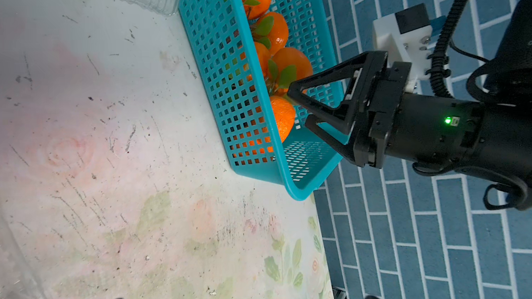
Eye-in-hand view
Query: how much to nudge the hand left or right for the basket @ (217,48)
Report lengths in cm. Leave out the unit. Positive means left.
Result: 3.1
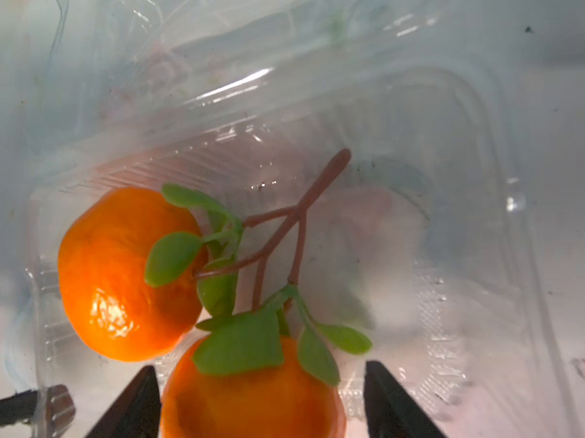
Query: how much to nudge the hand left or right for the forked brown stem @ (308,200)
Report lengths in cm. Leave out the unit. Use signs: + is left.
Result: -2.4
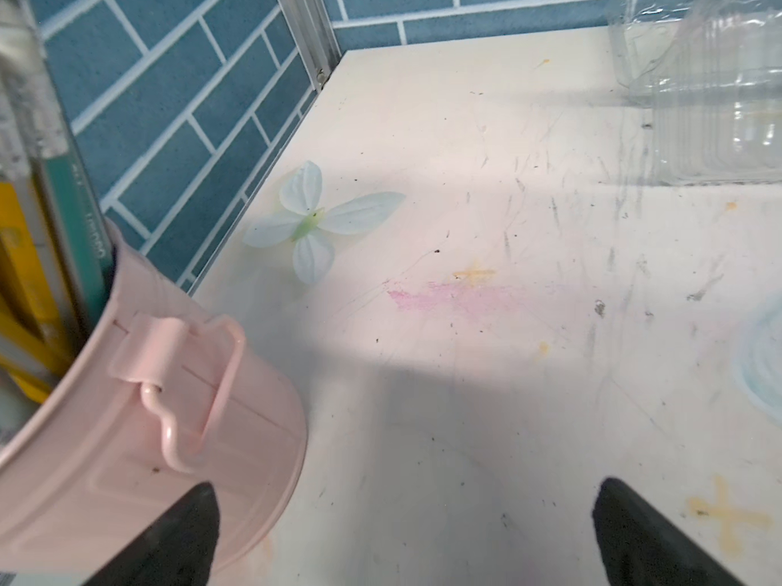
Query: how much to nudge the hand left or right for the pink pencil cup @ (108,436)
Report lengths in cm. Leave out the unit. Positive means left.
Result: 7.3
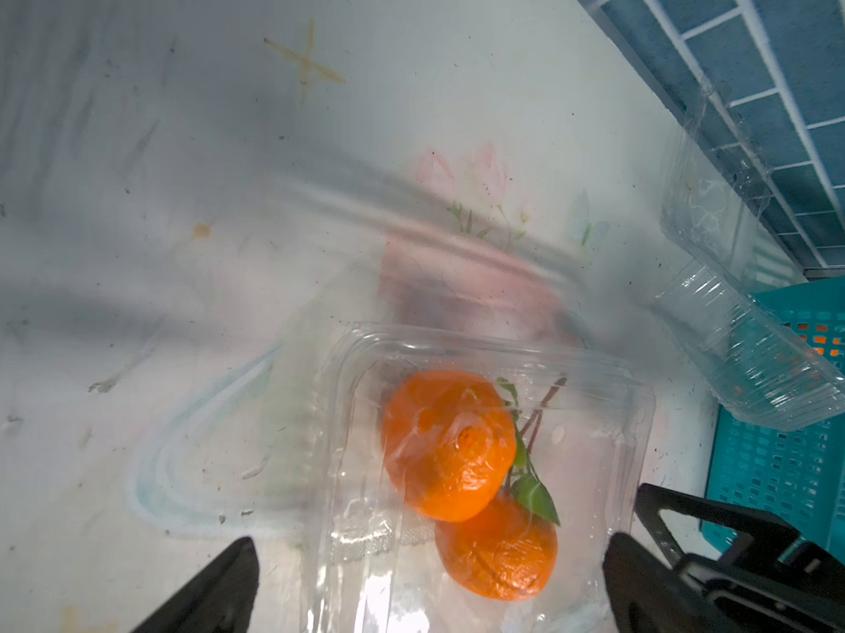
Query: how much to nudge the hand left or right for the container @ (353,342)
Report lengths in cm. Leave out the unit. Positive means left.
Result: 3.7
